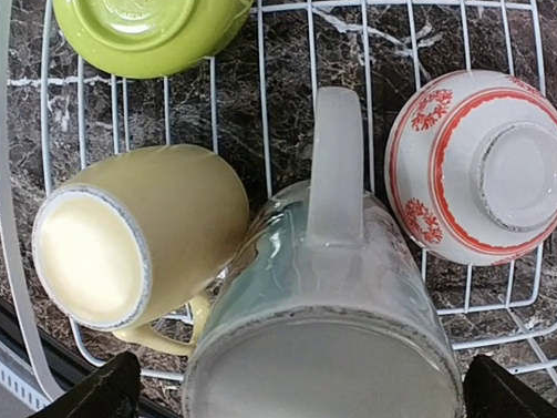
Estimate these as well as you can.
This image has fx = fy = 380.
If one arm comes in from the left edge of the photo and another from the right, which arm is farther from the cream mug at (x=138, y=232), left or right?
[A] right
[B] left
[A]
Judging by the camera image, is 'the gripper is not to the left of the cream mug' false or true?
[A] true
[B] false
[A]
